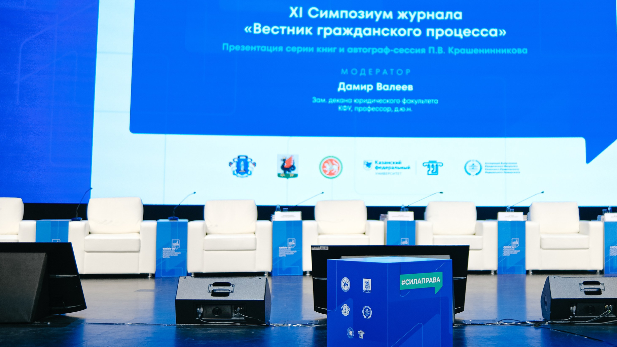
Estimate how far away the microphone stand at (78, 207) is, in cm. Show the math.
Endpoints: (89, 186), (76, 220)
Actual size ≈ 40.9 cm
Size in pixels = √((89 - 76)² + (220 - 186)²) = 36 px
Focal length ≈ 840 px
Depth = focal length · actual size / size in pixels = 840 · 40.9 / 36 = 954.3 cm
